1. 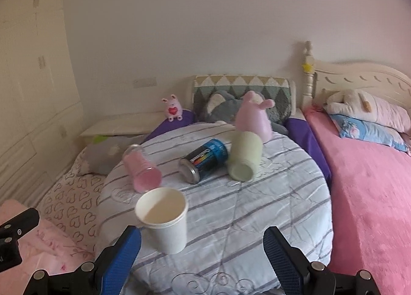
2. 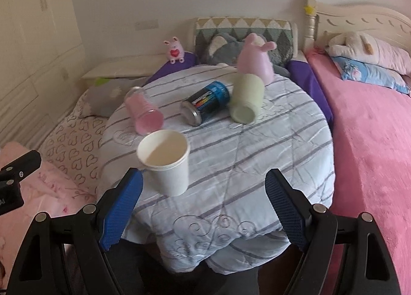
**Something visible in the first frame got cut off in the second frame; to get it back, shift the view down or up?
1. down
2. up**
2

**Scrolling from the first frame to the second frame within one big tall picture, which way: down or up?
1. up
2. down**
2

